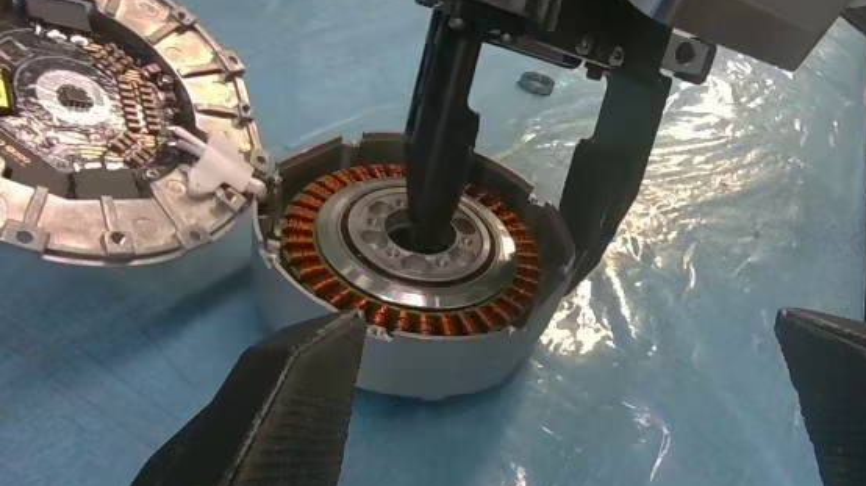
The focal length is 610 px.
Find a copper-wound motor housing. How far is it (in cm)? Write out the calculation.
Location: (457, 314)
Opposite edges: (274, 189), (538, 335)
Size in pixels = sqrt((538 - 274)**2 + (335 - 189)**2) = 302 px
Actual size ~ 9.1 cm
Distance = focal length * actual size / size in pixels = 610 * 9.1 / 302 = 18.4 cm
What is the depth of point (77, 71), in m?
0.159
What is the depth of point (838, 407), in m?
0.082
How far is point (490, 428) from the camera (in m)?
0.182
